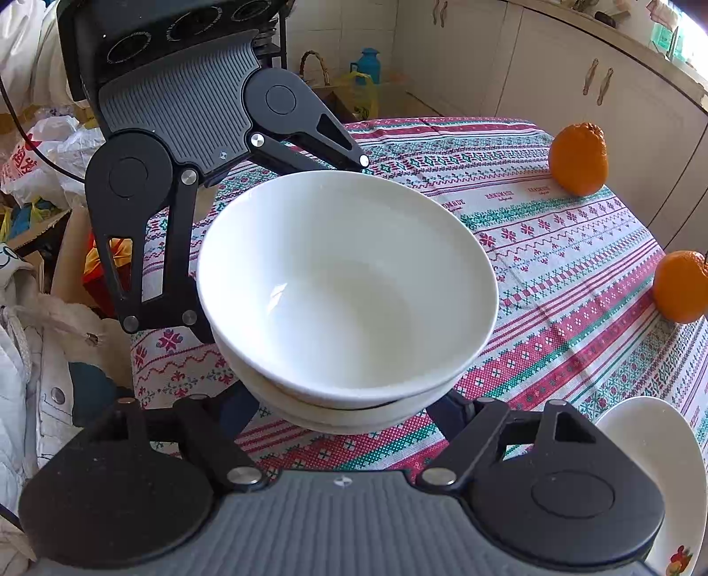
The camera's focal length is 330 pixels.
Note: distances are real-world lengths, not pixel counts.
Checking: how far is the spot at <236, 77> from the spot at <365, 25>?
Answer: 1784 mm
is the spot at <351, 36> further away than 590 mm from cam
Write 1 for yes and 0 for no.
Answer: 1
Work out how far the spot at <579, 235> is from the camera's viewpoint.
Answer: 277 mm
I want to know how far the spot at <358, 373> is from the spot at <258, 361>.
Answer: 53 mm
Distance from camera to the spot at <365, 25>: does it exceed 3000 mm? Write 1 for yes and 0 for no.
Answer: 0
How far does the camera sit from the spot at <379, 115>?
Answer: 1536 mm
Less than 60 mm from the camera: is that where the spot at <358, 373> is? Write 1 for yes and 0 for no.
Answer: 0
